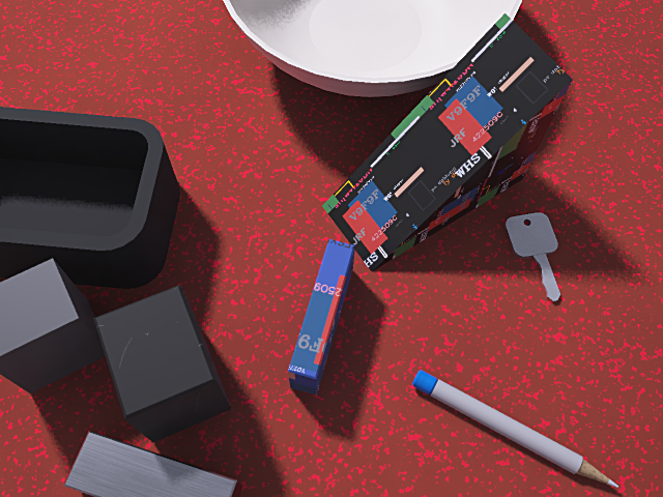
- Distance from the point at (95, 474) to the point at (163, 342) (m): 0.064
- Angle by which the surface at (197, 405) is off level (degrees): 90
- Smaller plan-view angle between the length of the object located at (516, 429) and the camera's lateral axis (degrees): 29
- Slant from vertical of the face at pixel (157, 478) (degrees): 90
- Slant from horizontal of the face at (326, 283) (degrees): 0
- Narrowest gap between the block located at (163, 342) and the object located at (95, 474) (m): 0.006
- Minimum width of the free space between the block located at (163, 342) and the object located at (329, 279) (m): 0.030
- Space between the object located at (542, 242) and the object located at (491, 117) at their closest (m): 0.016
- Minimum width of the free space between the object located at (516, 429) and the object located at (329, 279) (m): 0.043
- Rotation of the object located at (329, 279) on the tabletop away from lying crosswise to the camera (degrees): 75
